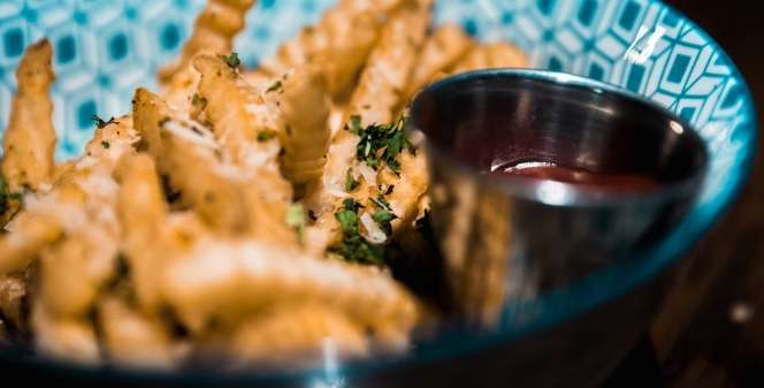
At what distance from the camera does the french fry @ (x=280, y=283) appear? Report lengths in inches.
About 9.6 inches from the camera.
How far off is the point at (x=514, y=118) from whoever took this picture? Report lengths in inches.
It's 13.4 inches away.
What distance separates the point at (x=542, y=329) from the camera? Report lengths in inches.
9.6 inches, roughly.
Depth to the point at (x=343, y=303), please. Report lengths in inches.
Close to 9.9 inches.
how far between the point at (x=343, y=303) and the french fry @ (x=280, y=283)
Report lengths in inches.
I'd say 0.7 inches.
